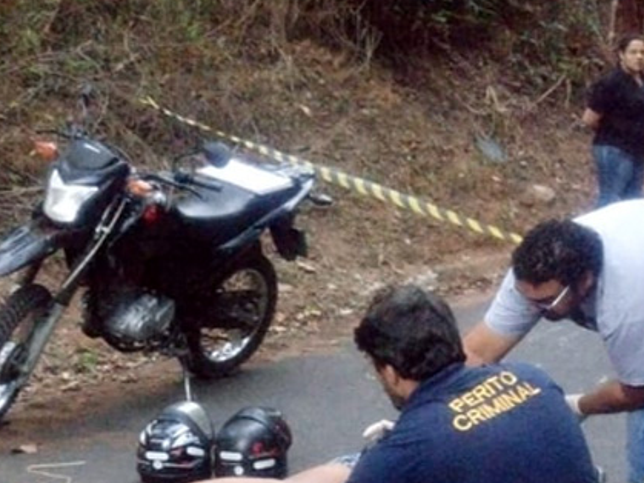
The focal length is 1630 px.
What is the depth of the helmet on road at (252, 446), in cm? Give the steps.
Edge pixels: (212, 442), (292, 442)
Physical span ≈ 30.6 cm
Span in pixels = 292 - 212 = 80 px
Depth = focal length × physical span / span in pixels = 1630 × 30.6 / 80 = 623.5 cm
